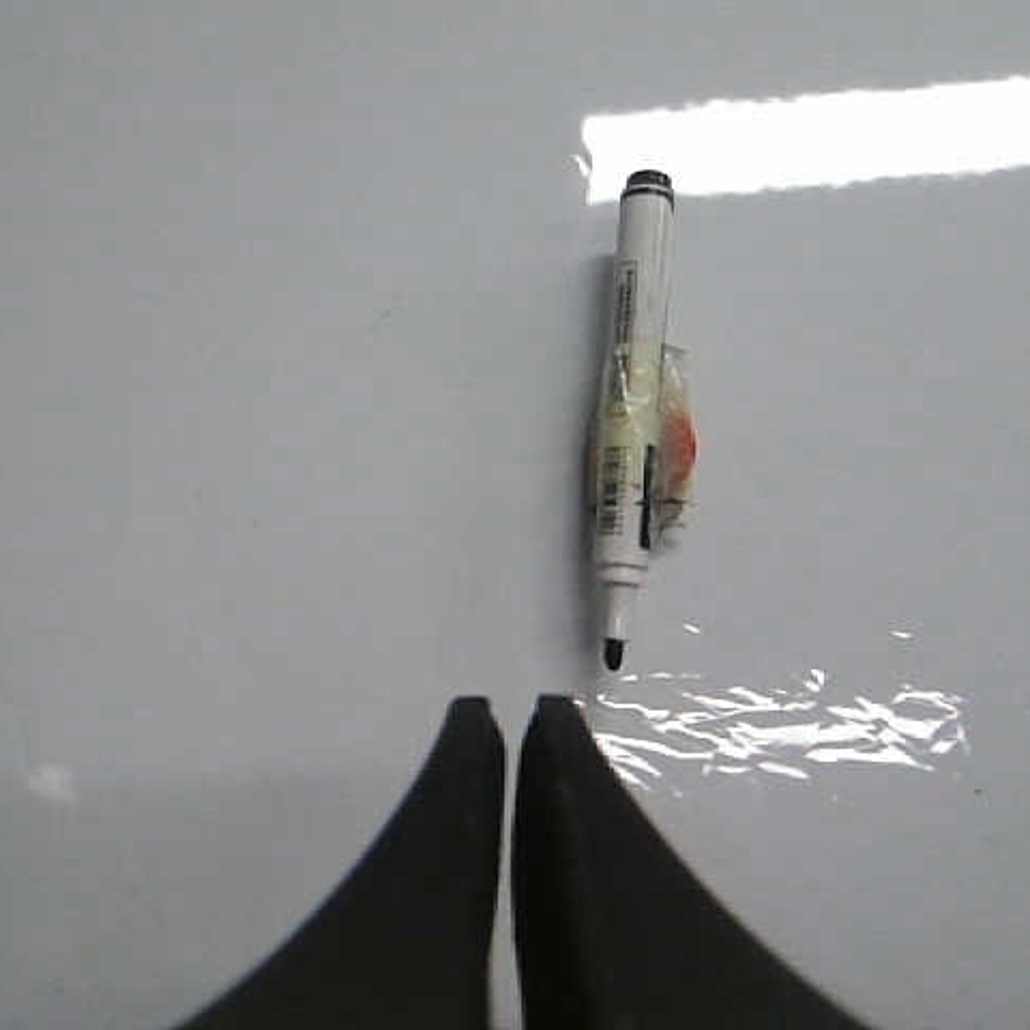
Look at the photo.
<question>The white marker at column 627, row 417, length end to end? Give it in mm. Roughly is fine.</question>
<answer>133 millimetres.</answer>
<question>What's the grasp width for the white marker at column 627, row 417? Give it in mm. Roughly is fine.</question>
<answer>16 millimetres.</answer>
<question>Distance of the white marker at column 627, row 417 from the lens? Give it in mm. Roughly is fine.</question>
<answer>275 millimetres.</answer>
